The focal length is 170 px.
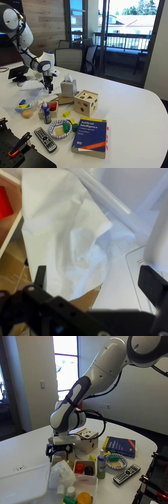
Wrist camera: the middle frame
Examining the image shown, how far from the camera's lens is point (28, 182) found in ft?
0.630

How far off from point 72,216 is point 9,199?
10.3 centimetres

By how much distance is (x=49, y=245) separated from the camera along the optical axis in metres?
0.209

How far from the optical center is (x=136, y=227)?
315mm

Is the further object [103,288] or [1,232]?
[103,288]

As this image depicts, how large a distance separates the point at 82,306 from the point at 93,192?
0.568 feet

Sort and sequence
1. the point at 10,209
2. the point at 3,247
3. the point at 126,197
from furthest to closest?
the point at 126,197 → the point at 10,209 → the point at 3,247

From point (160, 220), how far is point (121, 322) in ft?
0.371

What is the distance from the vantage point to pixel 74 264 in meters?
0.217

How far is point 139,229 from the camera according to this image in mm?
318

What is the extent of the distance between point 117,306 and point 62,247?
20.5 cm

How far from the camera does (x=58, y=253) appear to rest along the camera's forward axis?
0.705 ft

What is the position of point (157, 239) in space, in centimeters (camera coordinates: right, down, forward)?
(6.5, -1.1, 16.6)

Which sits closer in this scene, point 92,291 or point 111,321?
point 111,321

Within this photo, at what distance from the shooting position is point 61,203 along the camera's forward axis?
20.4cm

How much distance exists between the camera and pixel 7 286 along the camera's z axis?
219 millimetres

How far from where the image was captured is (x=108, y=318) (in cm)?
9.0

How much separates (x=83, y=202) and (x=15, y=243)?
11.0 centimetres

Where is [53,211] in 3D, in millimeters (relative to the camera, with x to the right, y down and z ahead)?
(-36, -49, 202)

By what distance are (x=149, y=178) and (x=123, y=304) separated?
0.772 ft

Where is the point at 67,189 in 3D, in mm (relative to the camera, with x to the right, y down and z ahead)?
(-20, -75, 207)

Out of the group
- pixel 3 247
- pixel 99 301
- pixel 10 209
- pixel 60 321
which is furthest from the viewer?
pixel 99 301

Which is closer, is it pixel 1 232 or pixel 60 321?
pixel 60 321
